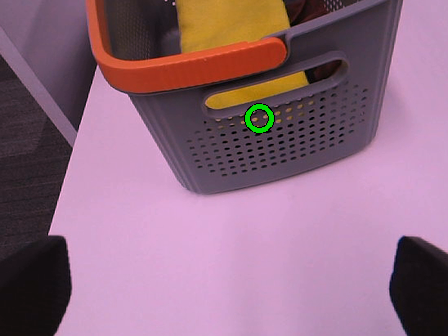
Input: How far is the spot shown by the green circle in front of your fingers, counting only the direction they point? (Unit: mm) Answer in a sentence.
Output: The approach-axis offset between the TCP and the spot shown by the green circle is 238 mm.
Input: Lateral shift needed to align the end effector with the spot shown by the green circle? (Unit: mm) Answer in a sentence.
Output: The side-to-side move that centers the gripper on the spot shown by the green circle is 26 mm right.
